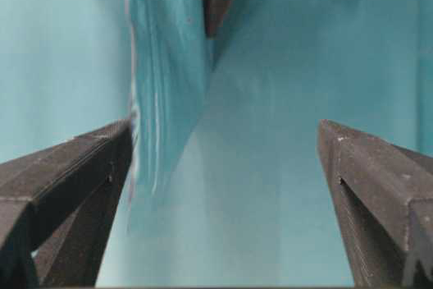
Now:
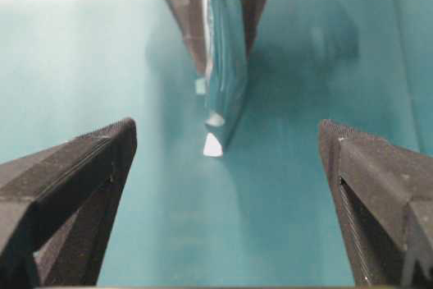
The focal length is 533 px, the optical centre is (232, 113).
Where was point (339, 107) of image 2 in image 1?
[329, 64]
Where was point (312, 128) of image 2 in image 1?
[295, 89]
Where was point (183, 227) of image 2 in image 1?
[147, 198]
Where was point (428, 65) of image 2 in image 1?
out of view
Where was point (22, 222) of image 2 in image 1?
on the gripper
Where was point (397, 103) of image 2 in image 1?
[396, 61]
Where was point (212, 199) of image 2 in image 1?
[179, 168]
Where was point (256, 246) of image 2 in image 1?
[225, 218]
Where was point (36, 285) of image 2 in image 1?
on the gripper
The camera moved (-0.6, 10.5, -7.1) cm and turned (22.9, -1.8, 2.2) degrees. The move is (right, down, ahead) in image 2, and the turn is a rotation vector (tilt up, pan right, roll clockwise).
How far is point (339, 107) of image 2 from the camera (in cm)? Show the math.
Same point in image 1: (329, 64)
Lens distortion: small
Without the rotation = (329, 64) rotated by (-22.9, 1.8, -2.2) degrees = (353, 279)
Disparity in y = 279 − 107 = 172 px
Pixels from centre = 279 − 113 = 166 px
Depth = (focal length × move down − pixels from centre × move ahead) / disparity = (533 × 10.5 − 166 × (-7.1)) / 172 = (5596.5 − (-1178.6)) / 172 = 6775.1 / 172 = 39.4 cm
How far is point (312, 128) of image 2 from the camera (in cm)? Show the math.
Same point in image 1: (295, 89)
Lens distortion: small
Without the rotation = (295, 89) rotated by (-22.9, 1.8, -2.2) degrees = (320, 308)
Disparity in y = 308 − 128 = 180 px
Pixels from centre = 308 − 113 = 195 px
Depth = (focal length × move down − pixels from centre × move ahead) / disparity = (533 × 10.5 − 195 × (-7.1)) / 180 = (5596.5 − (-1384.5)) / 180 = 6981 / 180 = 38.8 cm
